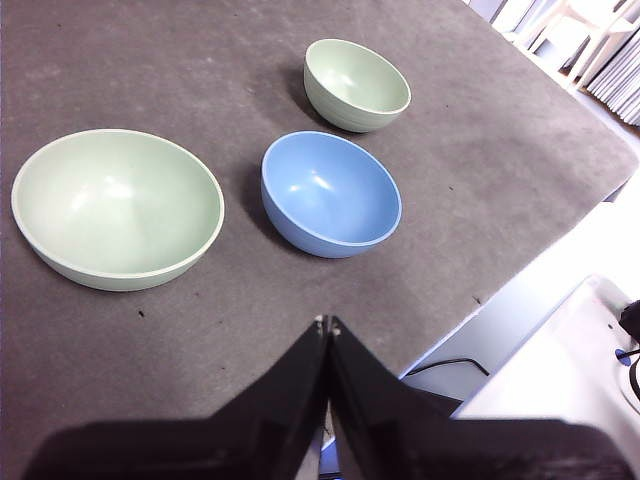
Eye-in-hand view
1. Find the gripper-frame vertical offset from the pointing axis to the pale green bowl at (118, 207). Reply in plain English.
In gripper coordinates, the vertical correction needed to align with the pale green bowl at (118, 207) is 3.5 centimetres down.
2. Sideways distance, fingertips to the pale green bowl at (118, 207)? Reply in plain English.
I need to move sideways to line up with the pale green bowl at (118, 207), and the move is 17.3 centimetres left.
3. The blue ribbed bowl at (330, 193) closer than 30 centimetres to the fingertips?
No.
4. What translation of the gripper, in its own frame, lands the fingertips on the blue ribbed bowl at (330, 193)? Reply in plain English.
The TCP reaches the blue ribbed bowl at (330, 193) after a tool-frame translation of 0.3 centimetres right, 4.9 centimetres down and 35.1 centimetres forward.
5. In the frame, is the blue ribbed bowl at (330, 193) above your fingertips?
Yes.
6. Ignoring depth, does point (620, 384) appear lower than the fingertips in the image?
Yes.
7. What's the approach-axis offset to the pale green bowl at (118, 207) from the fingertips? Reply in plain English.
The gripper's remaining advance to be level with the pale green bowl at (118, 207) is 24.9 centimetres.
